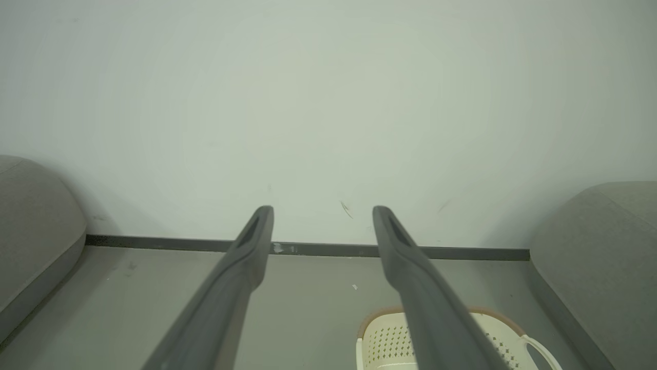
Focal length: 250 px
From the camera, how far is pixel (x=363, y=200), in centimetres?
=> Approx. 63.3 cm.
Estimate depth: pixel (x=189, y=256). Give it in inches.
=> Approx. 28.2 in.
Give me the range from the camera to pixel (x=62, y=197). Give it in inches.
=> Approx. 24.1 in.
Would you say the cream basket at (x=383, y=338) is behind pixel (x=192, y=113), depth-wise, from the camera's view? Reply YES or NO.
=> NO.
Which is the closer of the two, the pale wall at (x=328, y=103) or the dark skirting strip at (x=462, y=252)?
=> The pale wall.
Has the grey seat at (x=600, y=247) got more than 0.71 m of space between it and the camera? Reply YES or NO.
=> NO.
